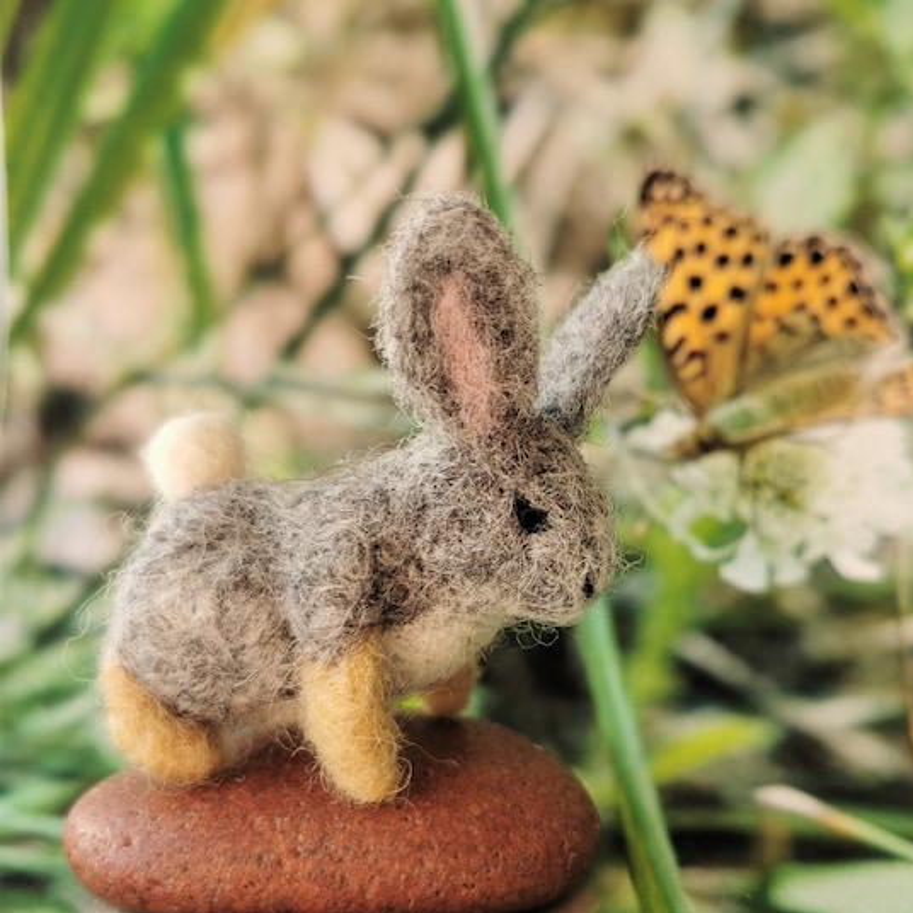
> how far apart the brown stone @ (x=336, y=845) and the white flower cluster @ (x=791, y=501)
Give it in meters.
0.06 m.
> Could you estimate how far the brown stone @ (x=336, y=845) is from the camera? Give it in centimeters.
15 cm.
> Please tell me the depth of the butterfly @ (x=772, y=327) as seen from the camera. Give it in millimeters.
185 mm.
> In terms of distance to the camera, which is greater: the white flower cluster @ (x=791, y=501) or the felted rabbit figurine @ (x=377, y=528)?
The white flower cluster.
